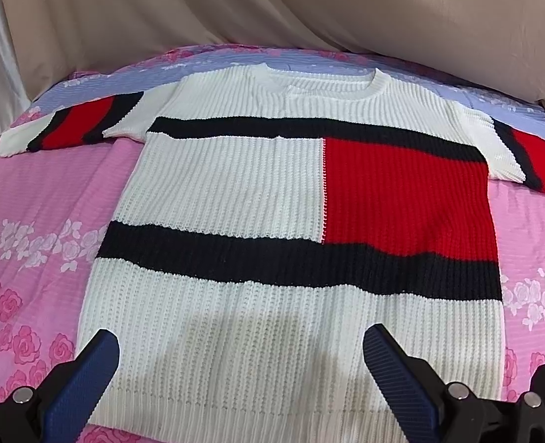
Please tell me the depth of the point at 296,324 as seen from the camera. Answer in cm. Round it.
23 centimetres
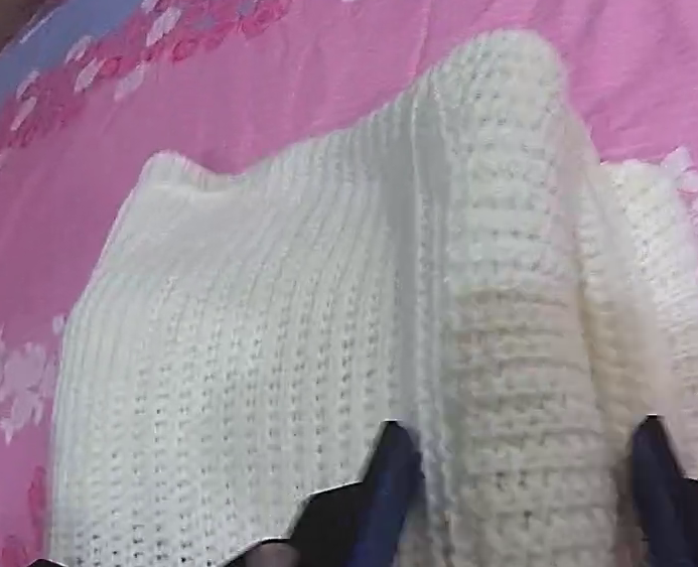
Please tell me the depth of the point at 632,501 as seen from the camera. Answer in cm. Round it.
10 centimetres
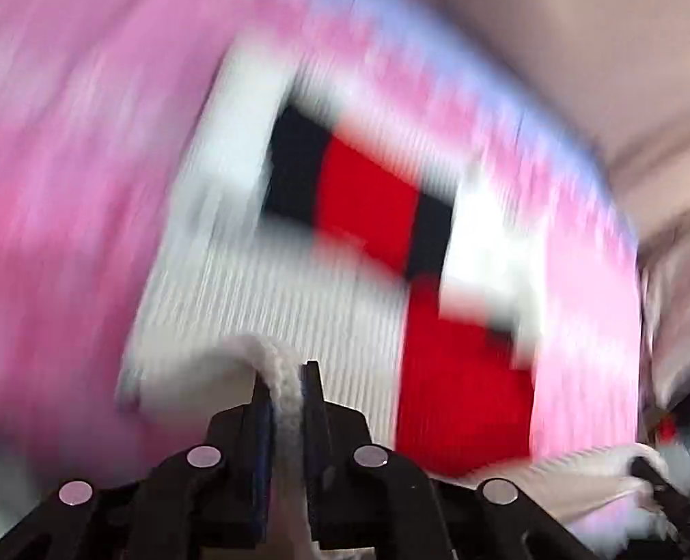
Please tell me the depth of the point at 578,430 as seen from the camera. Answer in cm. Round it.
53 centimetres
